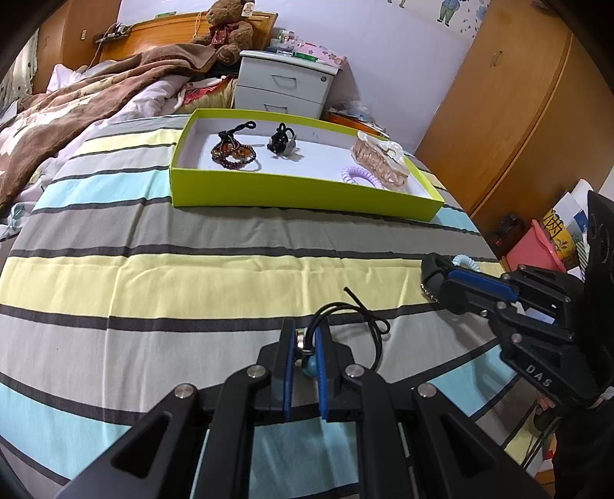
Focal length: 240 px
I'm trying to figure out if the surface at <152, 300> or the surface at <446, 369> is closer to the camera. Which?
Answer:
The surface at <152, 300>.
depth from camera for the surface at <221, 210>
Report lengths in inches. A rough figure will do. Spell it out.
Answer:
Seven inches.
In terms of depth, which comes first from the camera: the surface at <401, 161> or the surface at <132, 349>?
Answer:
The surface at <132, 349>.
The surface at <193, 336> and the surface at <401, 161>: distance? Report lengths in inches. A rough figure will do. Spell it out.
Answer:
Eleven inches.
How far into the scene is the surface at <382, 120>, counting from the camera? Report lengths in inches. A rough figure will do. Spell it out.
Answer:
Forty-six inches.
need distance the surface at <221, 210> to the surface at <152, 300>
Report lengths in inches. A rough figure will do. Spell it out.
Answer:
Three inches.
